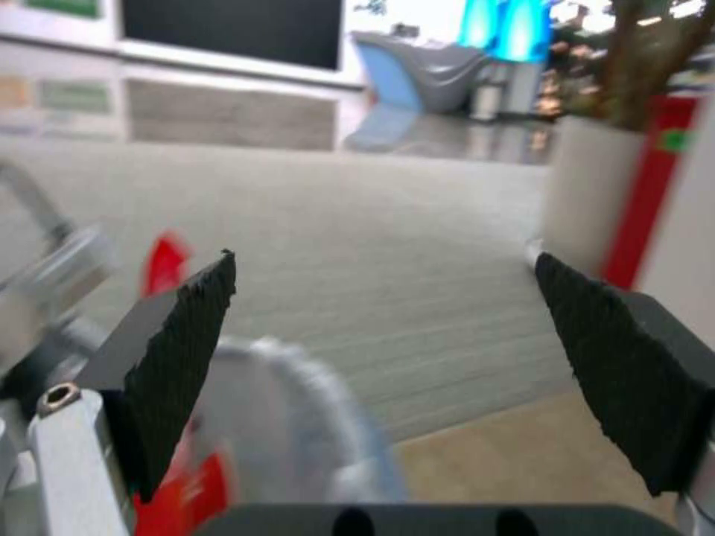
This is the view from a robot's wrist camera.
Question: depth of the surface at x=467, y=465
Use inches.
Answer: about 27.0 in

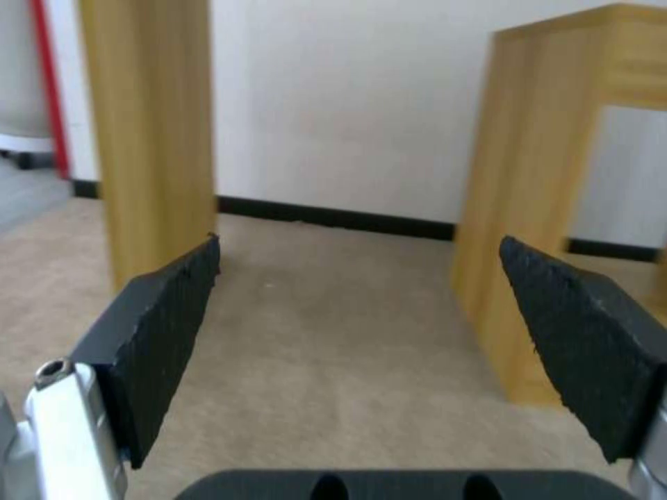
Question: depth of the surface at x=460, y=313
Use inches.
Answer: about 32.9 in

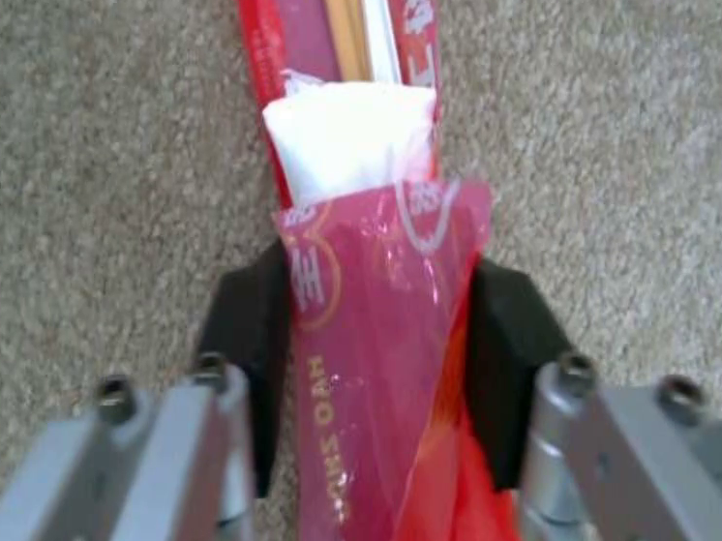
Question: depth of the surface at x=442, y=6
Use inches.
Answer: about 6.2 in

